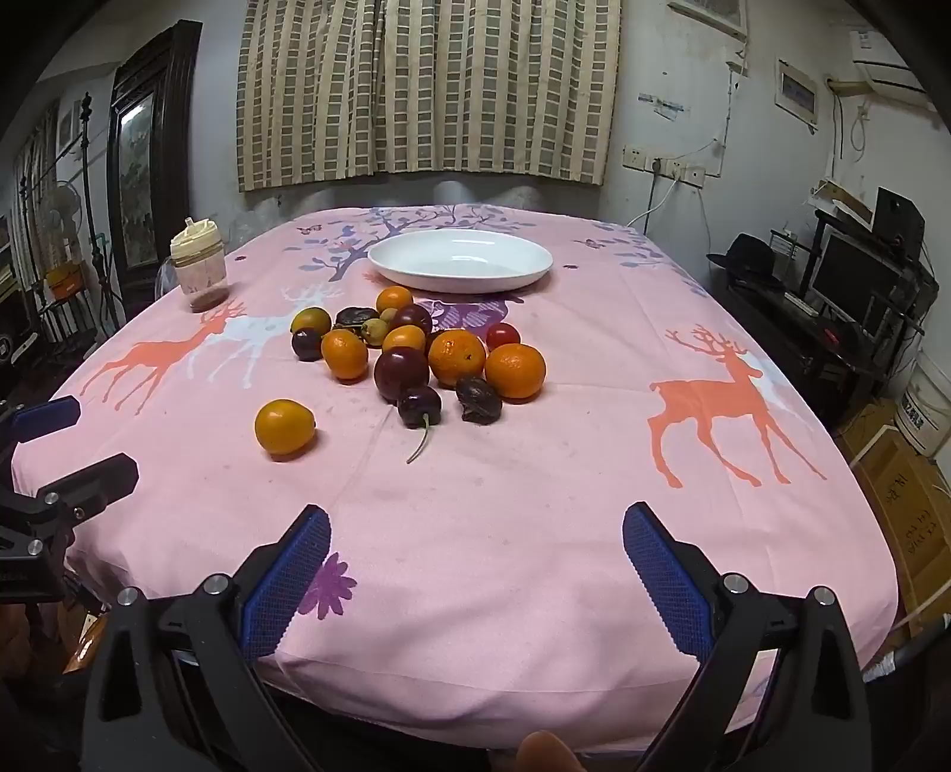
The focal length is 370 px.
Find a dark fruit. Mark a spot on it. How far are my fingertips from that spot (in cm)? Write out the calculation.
Where the fingertips would meet: pixel (481, 505), depth ≈ 12.9 cm
Dark fruit: pixel (401, 368), depth ≈ 25.0 cm
Forward = object depth − fingertip depth = 25.0 − 12.9 = 12.1 cm
Right of the fingertips ≈ -5.4 cm
Down from the fingertips ≈ -6.2 cm
Straight-line distance = √(forward² + right² + down²) = √(12.1² + (-5.4)² + (-6.2)²) = 14.6 cm
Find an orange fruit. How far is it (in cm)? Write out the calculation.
Location: (516, 366)
Opposite edges: (485, 371), (545, 371)
Span in the image = 545 − 485 = 60 px
Physical span ≈ 4.4 cm
Distance from the camera = focal length × physical span / span in the image = 370 × 4.4 / 60 = 27.1 cm
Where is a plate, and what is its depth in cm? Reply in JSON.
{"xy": [463, 261], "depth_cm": 51.6}
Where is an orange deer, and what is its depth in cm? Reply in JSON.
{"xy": [705, 400], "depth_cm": 27.7}
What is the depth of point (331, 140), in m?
0.937
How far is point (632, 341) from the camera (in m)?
0.353
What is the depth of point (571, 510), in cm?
19.2
